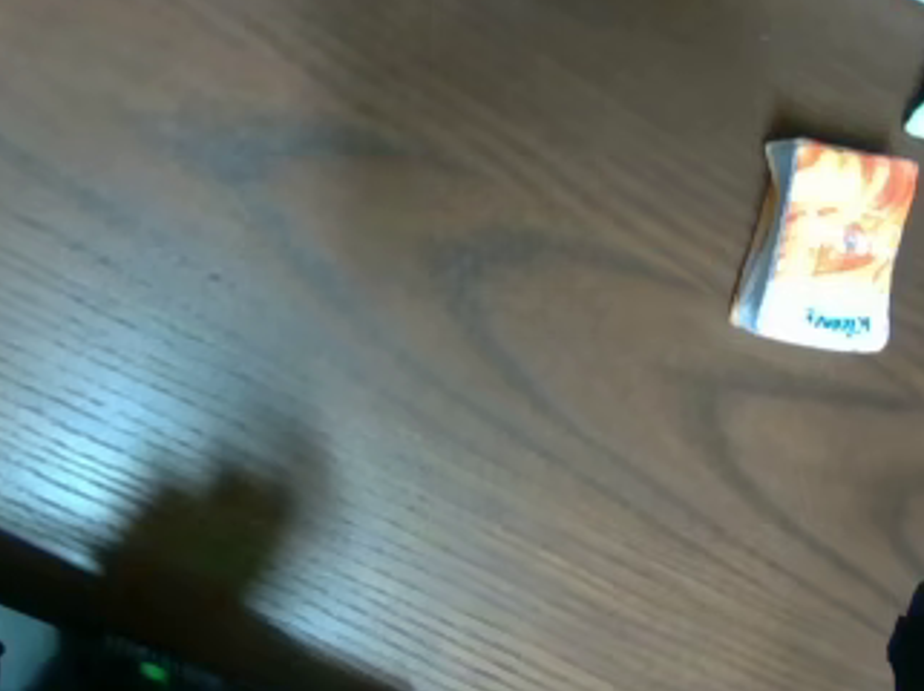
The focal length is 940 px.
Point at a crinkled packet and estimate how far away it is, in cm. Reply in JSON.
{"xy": [841, 194], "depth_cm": 33.6}
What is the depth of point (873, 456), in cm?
38.3
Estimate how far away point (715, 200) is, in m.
0.363
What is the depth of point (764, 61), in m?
0.363
